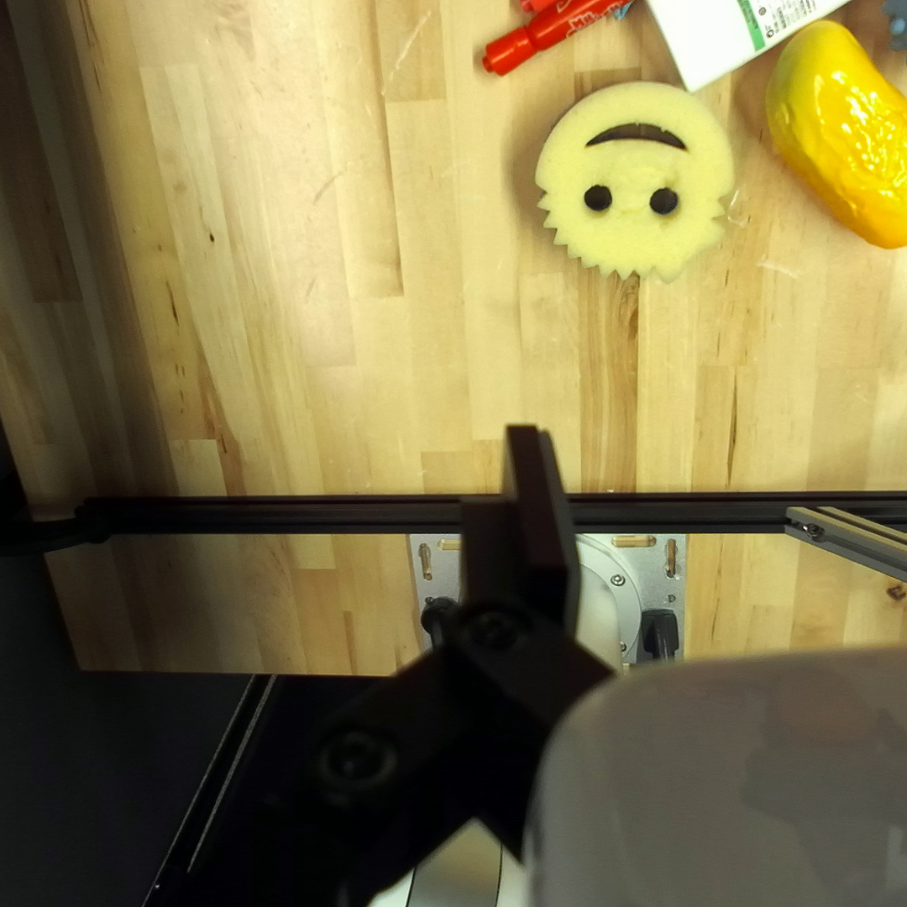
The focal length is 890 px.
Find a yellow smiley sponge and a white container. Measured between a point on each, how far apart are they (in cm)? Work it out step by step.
Yellow smiley sponge: pixel (635, 162), depth ≈ 46.7 cm
White container: pixel (725, 45), depth ≈ 44.1 cm
Offset across the image ≈ 6.2 cm
Depth offset = 46.7 − 44.1 = 2.6 cm
Distance = √(offset across the image² + depth offset²) = √(6.2² + 2.6²) = 6.7 cm
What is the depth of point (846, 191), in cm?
44.8
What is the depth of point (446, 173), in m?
0.515
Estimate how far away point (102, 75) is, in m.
0.517
